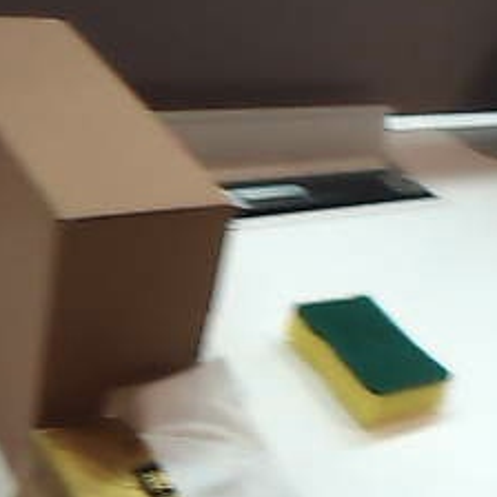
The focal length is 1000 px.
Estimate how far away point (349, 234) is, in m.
0.883
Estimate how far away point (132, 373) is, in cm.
51.3
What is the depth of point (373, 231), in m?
0.901
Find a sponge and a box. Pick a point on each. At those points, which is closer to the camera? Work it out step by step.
Sponge: at (380, 376), depth ≈ 65.8 cm
Box: at (63, 220), depth ≈ 43.9 cm
Comparison: 43.9 < 65.8
Answer: box
